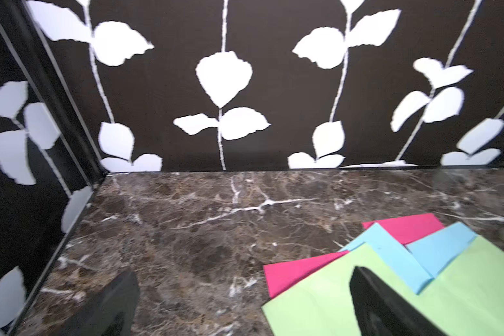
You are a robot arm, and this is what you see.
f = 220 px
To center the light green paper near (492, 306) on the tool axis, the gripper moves 357 millimetres to the right and 233 millimetres down.
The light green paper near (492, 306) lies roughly 444 millimetres from the fingertips.
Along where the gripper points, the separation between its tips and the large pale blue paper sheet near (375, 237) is 220 millimetres.
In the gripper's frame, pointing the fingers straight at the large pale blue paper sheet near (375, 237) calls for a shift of 238 millimetres to the right and 210 millimetres down.
